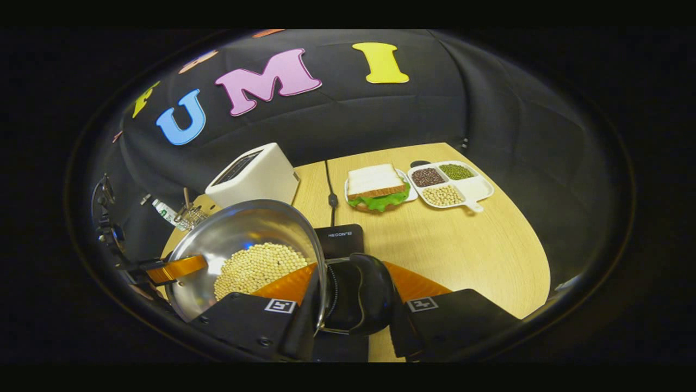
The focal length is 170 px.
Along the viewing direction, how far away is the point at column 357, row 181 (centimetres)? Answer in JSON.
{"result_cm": 29.7}
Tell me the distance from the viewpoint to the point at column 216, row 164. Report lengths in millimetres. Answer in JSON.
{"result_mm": 536}
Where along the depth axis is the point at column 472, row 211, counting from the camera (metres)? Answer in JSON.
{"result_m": 0.213}
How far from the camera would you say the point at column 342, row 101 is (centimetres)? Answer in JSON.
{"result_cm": 41.8}
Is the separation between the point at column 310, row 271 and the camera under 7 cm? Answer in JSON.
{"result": false}
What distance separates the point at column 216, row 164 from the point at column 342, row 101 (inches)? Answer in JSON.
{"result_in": 24.8}
